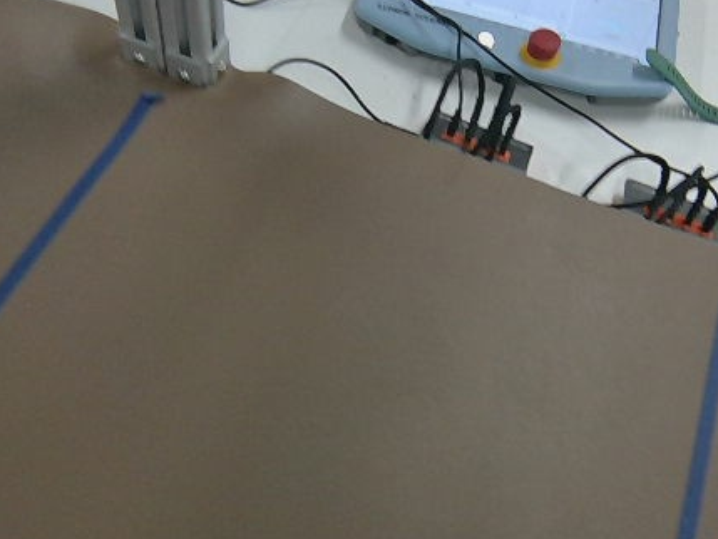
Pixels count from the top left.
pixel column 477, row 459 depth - 16.5 inches
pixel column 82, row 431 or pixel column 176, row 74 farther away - pixel column 176, row 74
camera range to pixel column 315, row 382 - 17.0 inches
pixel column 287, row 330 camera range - 17.6 inches
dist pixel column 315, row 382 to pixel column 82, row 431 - 4.8 inches
